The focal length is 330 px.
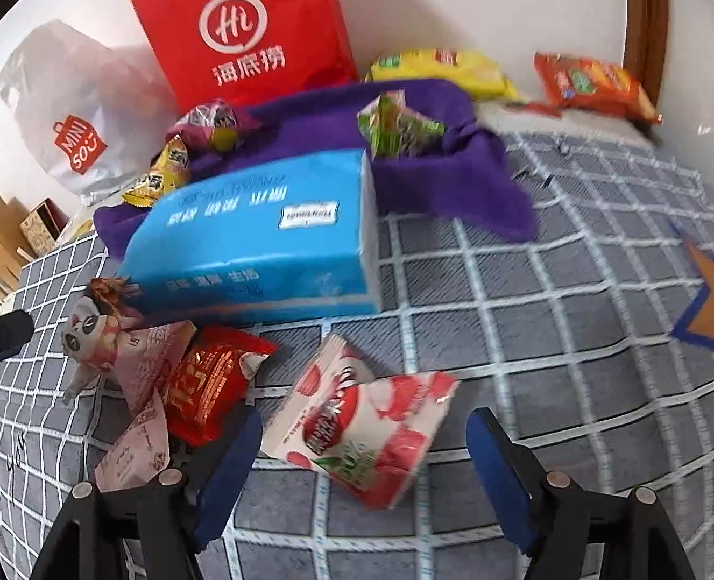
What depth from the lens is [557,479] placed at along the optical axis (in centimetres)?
6.2

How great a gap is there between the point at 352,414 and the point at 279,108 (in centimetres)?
36.2

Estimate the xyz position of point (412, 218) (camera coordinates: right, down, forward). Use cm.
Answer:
(3.7, -4.9, 21.9)

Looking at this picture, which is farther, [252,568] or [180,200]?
[180,200]

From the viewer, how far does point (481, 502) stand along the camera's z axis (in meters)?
0.109

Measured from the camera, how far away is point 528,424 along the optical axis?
4.99 inches

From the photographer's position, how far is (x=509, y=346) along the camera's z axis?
152mm

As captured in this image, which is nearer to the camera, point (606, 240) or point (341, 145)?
point (606, 240)

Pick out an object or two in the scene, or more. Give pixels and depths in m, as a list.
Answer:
- blue tissue pack (261, 244): 0.146 m
- red packet (213, 384): 0.145 m
- yellow chip bag (439, 69): 0.326 m
- pink-and-white strawberry snack packet (363, 427): 0.124 m

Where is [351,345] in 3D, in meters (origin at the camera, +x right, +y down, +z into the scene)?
(-0.003, 0.028, 0.169)

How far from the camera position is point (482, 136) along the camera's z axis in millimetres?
208

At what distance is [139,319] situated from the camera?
0.157m

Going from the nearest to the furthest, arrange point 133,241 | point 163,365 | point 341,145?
point 163,365 → point 133,241 → point 341,145

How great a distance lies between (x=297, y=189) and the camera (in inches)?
6.37

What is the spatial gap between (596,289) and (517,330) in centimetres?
6.2

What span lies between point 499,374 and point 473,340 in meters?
0.022

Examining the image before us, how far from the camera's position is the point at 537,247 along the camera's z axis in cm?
18.6

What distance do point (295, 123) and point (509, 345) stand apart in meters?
0.332
